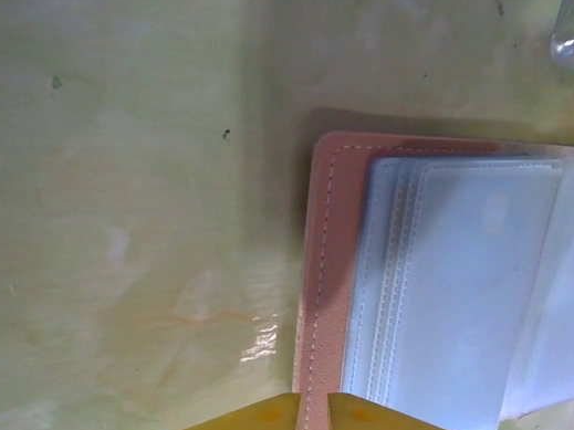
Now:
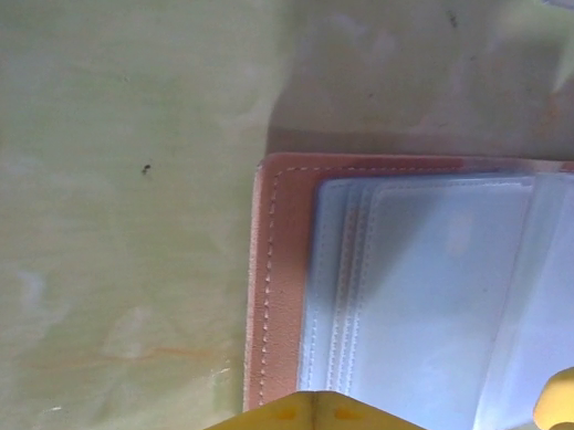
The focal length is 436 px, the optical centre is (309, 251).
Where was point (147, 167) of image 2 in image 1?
[227, 132]
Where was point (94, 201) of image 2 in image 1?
[178, 162]
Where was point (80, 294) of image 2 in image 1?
[158, 253]
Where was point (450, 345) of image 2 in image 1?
[488, 320]
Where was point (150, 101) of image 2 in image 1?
[235, 67]
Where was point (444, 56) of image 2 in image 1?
[490, 42]
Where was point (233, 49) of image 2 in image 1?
[310, 22]
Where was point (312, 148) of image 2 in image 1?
[371, 123]
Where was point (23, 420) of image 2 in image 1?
[98, 376]
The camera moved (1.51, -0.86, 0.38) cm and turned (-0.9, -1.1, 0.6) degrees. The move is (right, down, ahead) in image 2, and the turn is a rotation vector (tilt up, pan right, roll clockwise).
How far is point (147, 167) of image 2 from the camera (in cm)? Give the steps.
Match in image 1: (227, 132)
Lens distortion: small
With the camera's turn undone = (227, 132) rotated by (0.9, 1.1, -0.6) degrees = (234, 126)
Shift in x = 234 − 147 = 87 px
Pixels from centre = 234 − 309 = -75 px
Depth = (focal length × move right − pixels from centre × move ahead) ÷ shift = (436 × 1.51 − (-75) × 0.38) ÷ 87 = (658.36 − (-28.5)) ÷ 87 = 686.86 ÷ 87 = 7.9 cm
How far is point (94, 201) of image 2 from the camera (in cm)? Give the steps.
Match in image 1: (178, 162)
Lens distortion: small
With the camera's turn undone = (178, 162) rotated by (0.9, 1.1, -0.6) degrees = (186, 157)
Shift in x = 186 − 94 = 92 px
Pixels from centre = 186 − 309 = -123 px
Depth = (focal length × move right − pixels from centre × move ahead) ÷ shift = (436 × 1.51 − (-123) × 0.38) ÷ 92 = (658.36 − (-46.74)) ÷ 92 = 705.1 ÷ 92 = 7.7 cm
